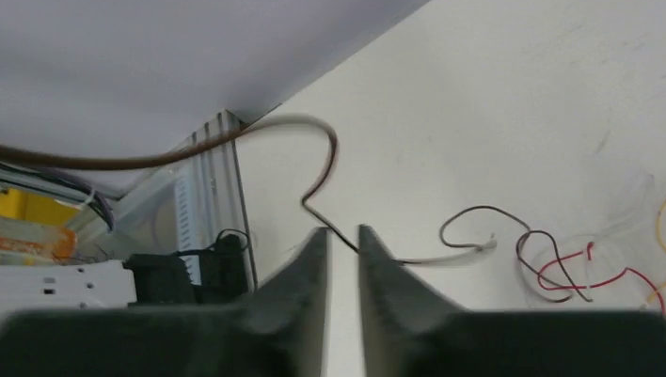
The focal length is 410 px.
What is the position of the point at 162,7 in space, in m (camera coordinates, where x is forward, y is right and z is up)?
(0.483, -0.203, 0.215)

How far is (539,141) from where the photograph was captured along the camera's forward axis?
14.28 inches

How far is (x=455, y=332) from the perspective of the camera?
32 millimetres

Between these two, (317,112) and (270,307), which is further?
(317,112)

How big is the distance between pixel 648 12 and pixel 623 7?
22 mm

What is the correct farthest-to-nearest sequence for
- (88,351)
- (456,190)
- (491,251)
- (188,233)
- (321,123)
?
(188,233)
(321,123)
(456,190)
(491,251)
(88,351)

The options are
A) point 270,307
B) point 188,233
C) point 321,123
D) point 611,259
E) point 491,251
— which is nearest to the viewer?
point 270,307

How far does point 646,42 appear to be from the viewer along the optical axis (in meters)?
0.34

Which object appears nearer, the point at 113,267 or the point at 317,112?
the point at 113,267

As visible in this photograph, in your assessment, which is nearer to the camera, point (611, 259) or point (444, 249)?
point (611, 259)

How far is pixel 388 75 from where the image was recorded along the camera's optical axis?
48.4cm

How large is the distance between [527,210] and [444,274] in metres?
0.09

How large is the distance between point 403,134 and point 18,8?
44.0 cm

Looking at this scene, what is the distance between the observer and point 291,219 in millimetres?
500

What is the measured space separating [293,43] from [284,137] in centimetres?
13.6

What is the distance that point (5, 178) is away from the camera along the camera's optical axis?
60.7cm

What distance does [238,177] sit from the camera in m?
0.58

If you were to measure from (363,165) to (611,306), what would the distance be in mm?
269

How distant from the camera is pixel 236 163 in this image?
59.4cm

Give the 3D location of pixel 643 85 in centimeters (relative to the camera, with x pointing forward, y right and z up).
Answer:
(32.9, 26.1, 8.7)

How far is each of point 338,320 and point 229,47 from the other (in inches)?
15.07

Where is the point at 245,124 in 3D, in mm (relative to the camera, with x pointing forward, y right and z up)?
(663, -143, 105)

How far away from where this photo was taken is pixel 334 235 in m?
0.46
